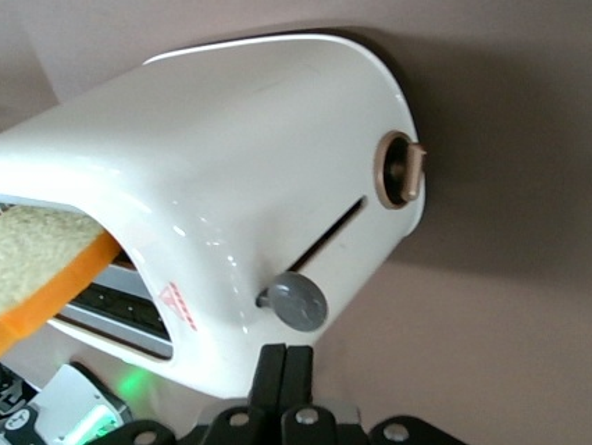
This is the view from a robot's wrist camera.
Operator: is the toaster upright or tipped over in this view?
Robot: It appears tilted on its side in the image, though the wrist camera itself may be rotated.
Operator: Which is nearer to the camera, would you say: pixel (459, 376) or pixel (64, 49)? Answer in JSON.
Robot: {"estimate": "pixel (459, 376)"}
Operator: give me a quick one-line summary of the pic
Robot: A white toaster with a grey lever and a copper-coloured dial has a toy-like bread slice with an orange edge in its slot, with black gripper parts at the bottom.
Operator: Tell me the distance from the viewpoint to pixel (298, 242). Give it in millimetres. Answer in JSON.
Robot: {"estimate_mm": 216}
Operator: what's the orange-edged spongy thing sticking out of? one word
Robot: Toaster
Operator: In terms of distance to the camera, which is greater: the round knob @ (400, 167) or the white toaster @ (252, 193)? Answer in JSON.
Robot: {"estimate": "round knob"}
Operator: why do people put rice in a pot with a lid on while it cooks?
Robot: The lid keeps the steam in so the rice cooks evenly and doesn't dry out.
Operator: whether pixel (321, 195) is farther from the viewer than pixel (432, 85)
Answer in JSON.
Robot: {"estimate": false}
